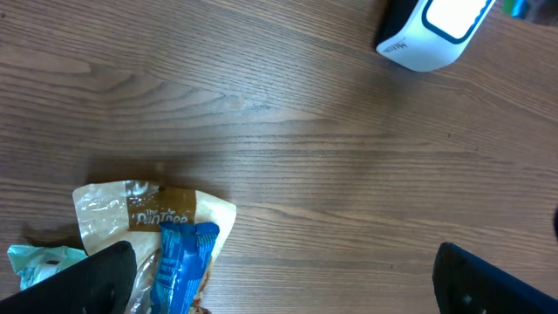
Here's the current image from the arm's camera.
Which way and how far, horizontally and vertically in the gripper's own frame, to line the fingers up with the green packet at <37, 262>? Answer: 0.223m to the left, then 0.129m down
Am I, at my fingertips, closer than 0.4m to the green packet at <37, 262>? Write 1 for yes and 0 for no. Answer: 1
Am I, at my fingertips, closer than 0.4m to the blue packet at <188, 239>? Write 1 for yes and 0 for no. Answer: 1
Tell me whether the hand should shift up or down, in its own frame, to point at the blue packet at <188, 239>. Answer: down
